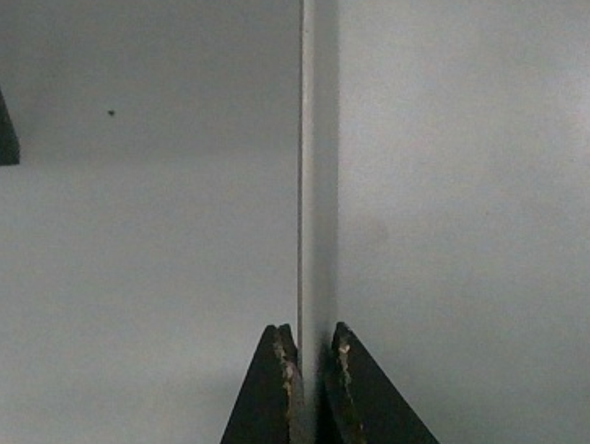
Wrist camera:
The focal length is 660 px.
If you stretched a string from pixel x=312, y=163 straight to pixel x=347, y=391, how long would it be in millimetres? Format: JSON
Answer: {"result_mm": 40}
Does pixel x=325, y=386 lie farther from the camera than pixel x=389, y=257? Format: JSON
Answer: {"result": false}
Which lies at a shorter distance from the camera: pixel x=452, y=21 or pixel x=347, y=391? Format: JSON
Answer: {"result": "pixel x=347, y=391"}
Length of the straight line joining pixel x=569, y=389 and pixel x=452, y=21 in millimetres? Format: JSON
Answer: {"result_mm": 67}
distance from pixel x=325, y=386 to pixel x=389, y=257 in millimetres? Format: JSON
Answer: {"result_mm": 31}
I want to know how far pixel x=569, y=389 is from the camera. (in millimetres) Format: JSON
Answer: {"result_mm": 110}
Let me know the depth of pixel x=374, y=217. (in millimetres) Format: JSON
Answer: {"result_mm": 114}
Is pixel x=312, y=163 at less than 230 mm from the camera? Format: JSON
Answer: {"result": true}
